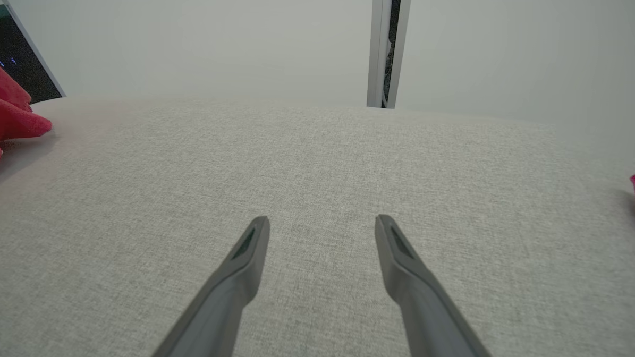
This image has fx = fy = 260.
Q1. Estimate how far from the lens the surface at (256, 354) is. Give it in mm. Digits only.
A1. 110

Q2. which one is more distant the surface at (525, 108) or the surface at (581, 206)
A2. surface at (525, 108)

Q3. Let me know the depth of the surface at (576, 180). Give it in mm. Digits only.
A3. 198

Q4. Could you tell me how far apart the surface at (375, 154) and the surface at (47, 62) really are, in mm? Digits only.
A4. 1075

